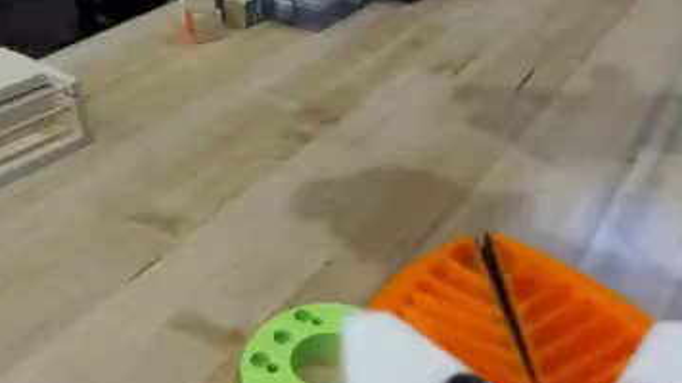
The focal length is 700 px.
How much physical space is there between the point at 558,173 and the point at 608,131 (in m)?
0.086

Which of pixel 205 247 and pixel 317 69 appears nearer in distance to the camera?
pixel 205 247

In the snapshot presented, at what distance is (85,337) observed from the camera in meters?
0.384

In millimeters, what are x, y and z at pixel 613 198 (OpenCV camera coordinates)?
(195, 5, 508)

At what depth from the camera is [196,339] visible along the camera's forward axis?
38.5cm

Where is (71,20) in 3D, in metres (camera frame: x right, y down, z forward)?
(-1.154, -0.733, 2.989)

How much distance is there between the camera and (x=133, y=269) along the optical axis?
43.3 cm

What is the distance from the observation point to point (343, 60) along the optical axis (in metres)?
0.694

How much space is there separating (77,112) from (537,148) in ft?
1.186

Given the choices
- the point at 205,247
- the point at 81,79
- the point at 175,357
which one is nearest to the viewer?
the point at 175,357

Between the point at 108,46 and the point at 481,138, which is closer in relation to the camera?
the point at 481,138

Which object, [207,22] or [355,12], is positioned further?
[355,12]

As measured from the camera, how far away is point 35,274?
0.427 meters

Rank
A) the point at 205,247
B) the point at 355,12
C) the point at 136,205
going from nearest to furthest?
the point at 205,247, the point at 136,205, the point at 355,12

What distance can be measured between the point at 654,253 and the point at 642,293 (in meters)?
0.043

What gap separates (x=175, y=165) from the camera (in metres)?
0.532

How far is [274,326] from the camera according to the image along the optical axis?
367mm

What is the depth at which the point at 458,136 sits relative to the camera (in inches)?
22.60

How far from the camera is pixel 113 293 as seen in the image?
16.30 inches

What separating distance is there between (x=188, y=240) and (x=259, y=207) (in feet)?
0.188

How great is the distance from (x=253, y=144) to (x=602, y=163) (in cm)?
27.1

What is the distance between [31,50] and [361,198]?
259.3cm

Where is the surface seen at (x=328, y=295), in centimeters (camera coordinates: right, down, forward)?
(-0.8, 6.3, 41.7)
